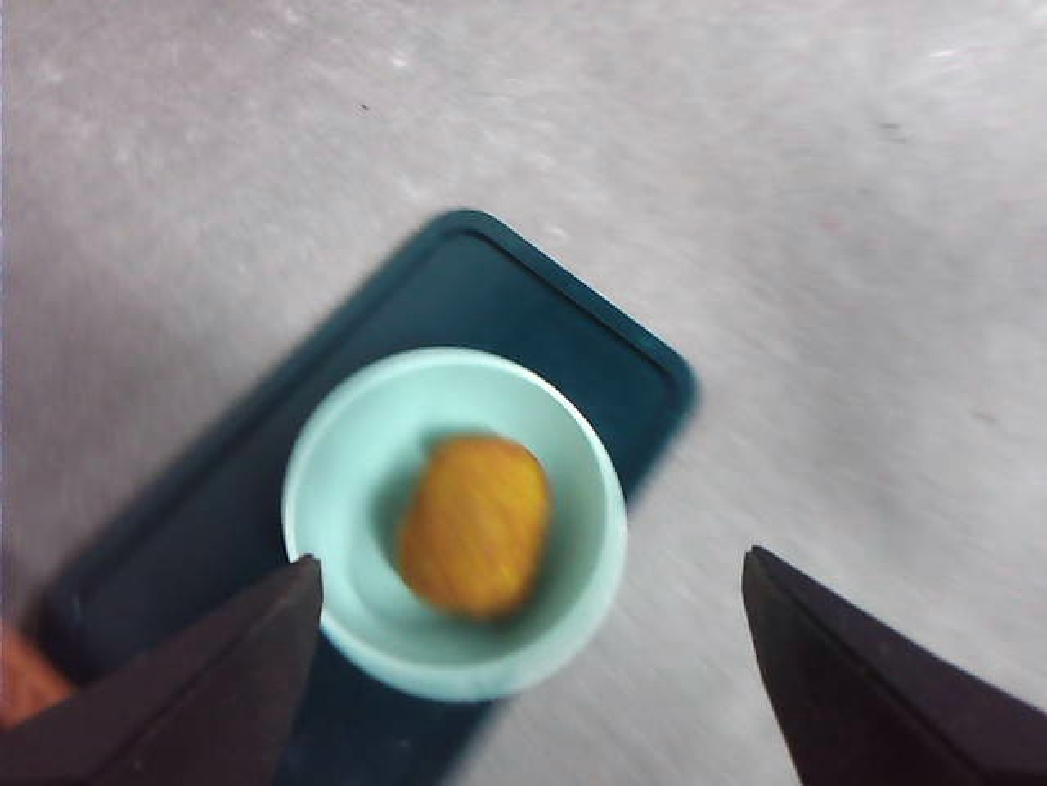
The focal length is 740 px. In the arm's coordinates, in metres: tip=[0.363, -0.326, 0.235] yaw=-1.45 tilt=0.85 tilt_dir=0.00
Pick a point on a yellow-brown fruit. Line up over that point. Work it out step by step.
Yellow-brown fruit: pixel (473, 523)
Where the gripper would land: (484, 682)
Error right in the image: about -0.006 m
Error up in the image: about 0.058 m
Image right, in the arm's axes = (cos(yaw), sin(yaw)) = (cos(-1.45), sin(-1.45)) = (0.121, -0.993)
Image up, in the arm's axes = (-sin(yaw), cos(yaw)) = (0.993, 0.121)
Move = error right * image right + error up * image up = -0.006 * (0.121, -0.993) + 0.058 * (0.993, 0.121) = (0.057, 0.013) m
Target = tip + move = (0.363, -0.326) + (0.057, 0.013) = (0.420, -0.313) m
Distance to move = sqrt(0.057^2 + 0.013^2) = 0.058 m
Lined up to begin with (within 0.02 m)? 0.058 >= 0.02, so no
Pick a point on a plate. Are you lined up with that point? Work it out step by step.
Plate: pixel (360, 526)
Where the gripper would land: (484, 682)
Error right in the image: about -0.052 m
Error up in the image: about 0.066 m
Image right, in the arm's axes = (cos(yaw), sin(yaw)) = (cos(-1.45), sin(-1.45)) = (0.121, -0.993)
Image up, in the arm's axes = (-sin(yaw), cos(yaw)) = (0.993, 0.121)
Move = error right * image right + error up * image up = -0.052 * (0.121, -0.993) + 0.066 * (0.993, 0.121) = (0.059, 0.060) m
Target = tip + move = (0.363, -0.326) + (0.059, 0.060) = (0.422, -0.266) m
Distance to move = sqrt(0.059^2 + 0.060^2) = 0.084 m
Lined up (within 0.02 m)? 0.084 >= 0.02, so no
